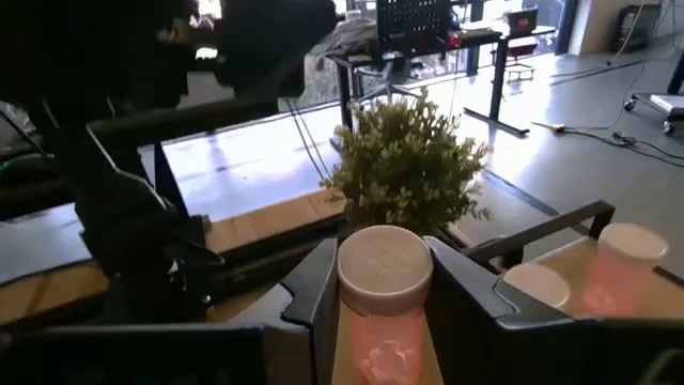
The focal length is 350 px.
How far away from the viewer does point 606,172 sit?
2.141 meters

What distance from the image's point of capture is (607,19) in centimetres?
401.9

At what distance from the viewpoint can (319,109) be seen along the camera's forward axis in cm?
343.6

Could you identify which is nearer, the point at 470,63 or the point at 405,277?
the point at 405,277

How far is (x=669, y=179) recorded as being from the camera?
202.9 centimetres

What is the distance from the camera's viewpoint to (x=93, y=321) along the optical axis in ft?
1.302

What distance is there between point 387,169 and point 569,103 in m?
3.492

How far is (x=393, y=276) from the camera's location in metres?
0.088

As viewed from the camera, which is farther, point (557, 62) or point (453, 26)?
point (557, 62)

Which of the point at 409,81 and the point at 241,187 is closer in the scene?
the point at 241,187

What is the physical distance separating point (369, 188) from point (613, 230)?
20.7cm

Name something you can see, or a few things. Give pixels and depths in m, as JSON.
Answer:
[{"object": "white cap", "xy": [386, 266], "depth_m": 0.091}]

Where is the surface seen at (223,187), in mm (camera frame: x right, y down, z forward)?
(-885, -31, 2440)

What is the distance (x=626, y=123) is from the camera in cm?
268.3

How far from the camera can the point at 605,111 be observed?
2893 mm

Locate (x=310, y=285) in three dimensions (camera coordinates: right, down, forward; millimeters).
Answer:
(-8, 20, 73)

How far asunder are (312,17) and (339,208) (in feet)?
1.390

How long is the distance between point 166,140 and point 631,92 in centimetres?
400.8
